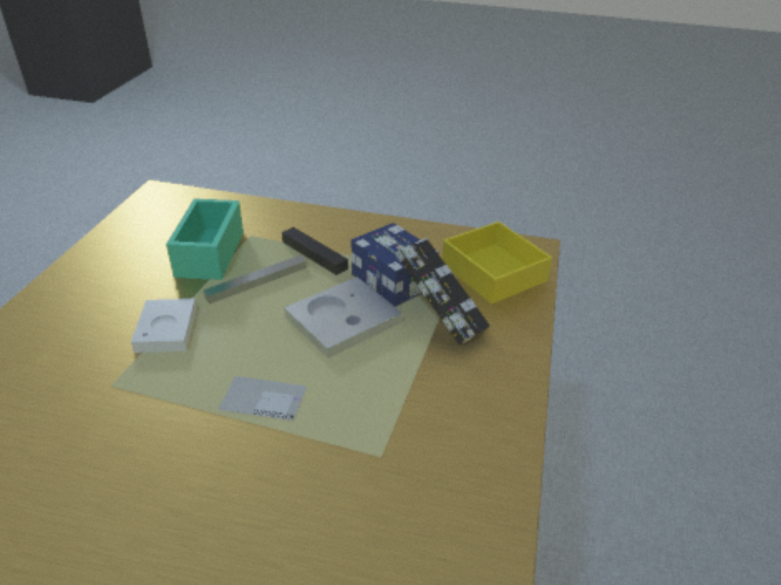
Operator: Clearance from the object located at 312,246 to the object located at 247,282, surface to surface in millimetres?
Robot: 15 millimetres
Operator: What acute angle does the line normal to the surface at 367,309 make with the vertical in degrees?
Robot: 1 degree
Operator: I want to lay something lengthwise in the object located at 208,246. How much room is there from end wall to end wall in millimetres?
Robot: 113 millimetres
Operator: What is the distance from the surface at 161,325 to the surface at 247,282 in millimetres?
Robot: 132 millimetres
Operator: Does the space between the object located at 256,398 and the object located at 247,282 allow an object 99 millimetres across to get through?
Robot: yes
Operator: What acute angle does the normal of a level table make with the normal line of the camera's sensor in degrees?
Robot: 54 degrees
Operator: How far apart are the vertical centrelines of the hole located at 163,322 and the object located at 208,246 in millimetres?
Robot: 184 millimetres
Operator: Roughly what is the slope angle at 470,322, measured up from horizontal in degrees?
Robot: 29 degrees
